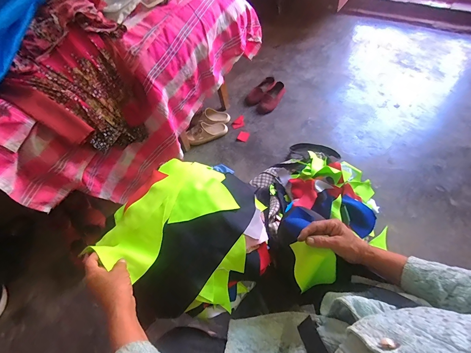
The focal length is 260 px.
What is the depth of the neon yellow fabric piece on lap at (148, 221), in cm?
56.3
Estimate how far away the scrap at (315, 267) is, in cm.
48.2
